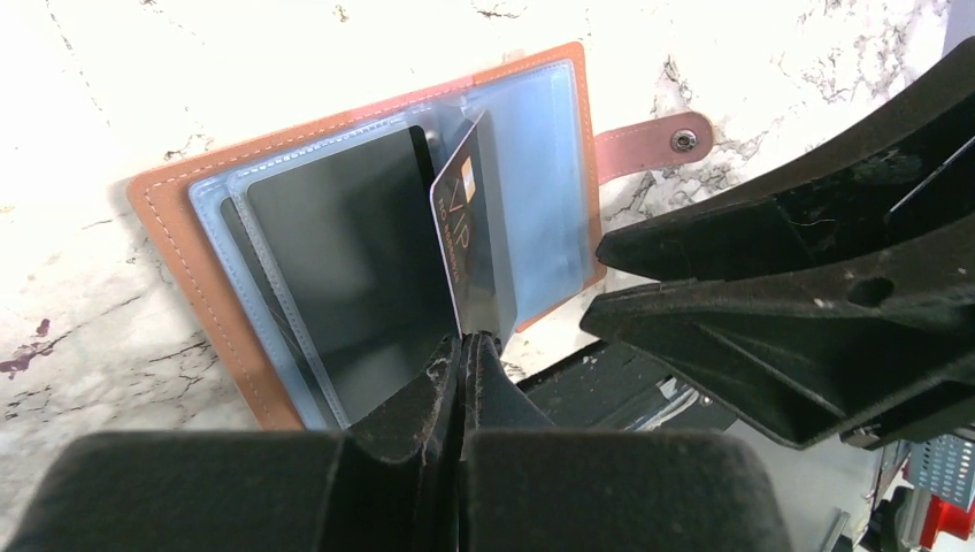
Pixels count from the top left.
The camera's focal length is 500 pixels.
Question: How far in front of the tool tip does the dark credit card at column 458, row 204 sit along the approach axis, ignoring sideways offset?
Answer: 0.026 m.

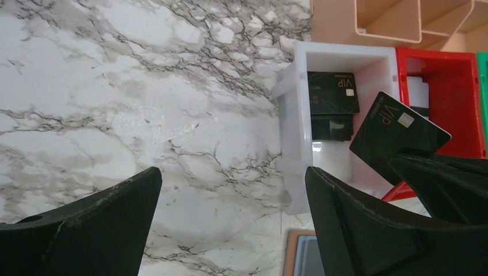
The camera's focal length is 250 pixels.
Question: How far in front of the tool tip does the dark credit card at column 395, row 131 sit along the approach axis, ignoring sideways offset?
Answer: 0.046 m.

